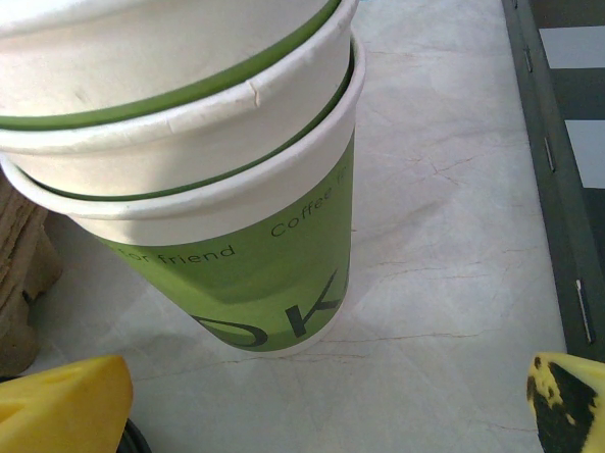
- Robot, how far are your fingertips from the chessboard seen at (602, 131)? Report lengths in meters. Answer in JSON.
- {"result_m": 0.154}
